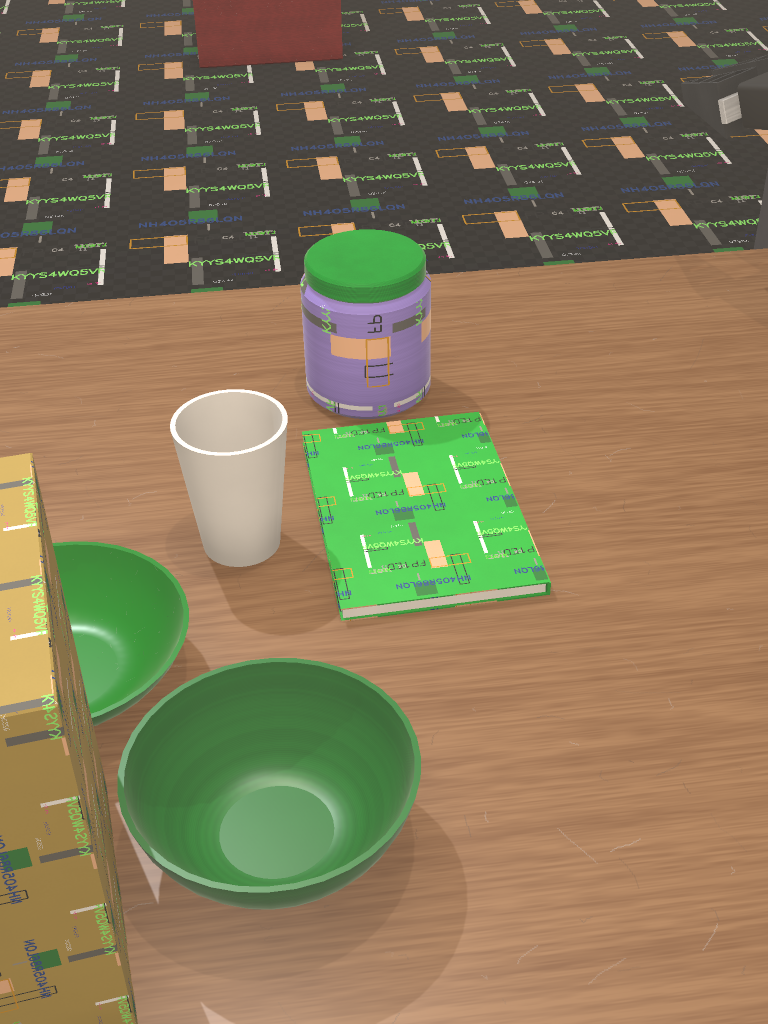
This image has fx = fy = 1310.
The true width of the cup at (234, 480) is 0.058m.
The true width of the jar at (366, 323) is 0.086m.
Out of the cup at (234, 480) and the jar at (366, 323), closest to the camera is the cup.
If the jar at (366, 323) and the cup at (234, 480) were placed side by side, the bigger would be the jar.
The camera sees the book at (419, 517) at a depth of 0.815m.
